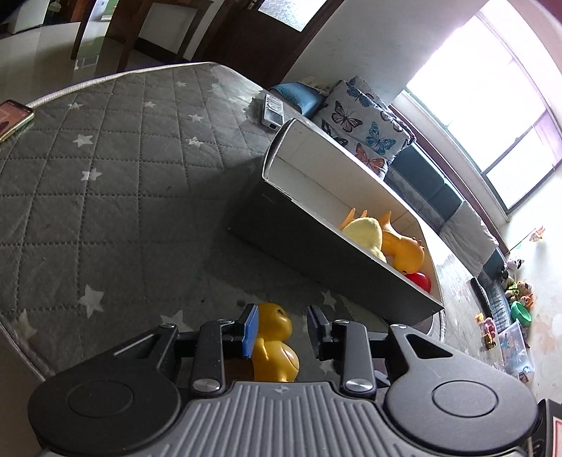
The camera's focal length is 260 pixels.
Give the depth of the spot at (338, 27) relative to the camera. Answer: 1410 mm
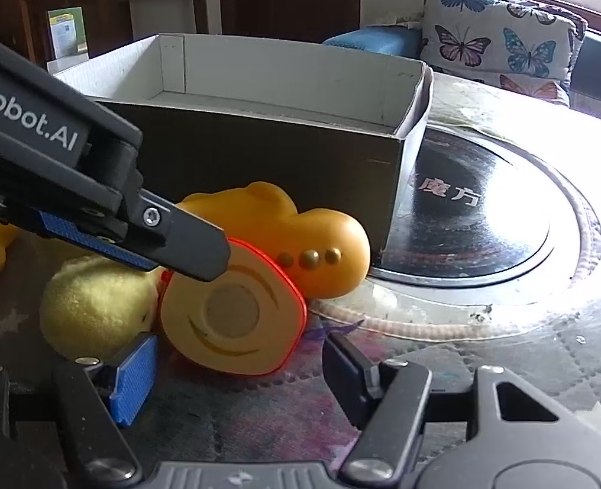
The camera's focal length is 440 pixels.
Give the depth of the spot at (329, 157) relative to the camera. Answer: 219 mm
